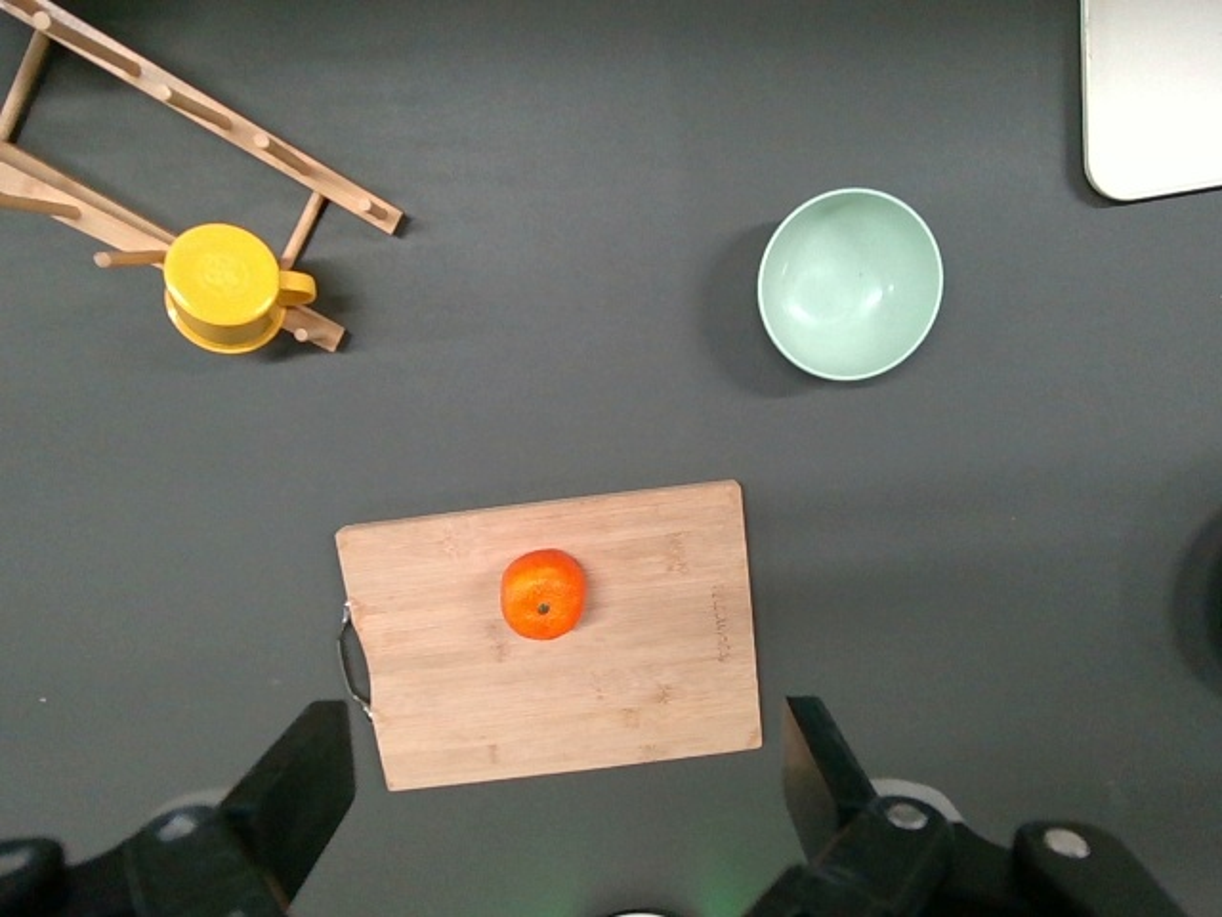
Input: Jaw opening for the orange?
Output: about 63 mm
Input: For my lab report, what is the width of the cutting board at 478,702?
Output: about 324 mm
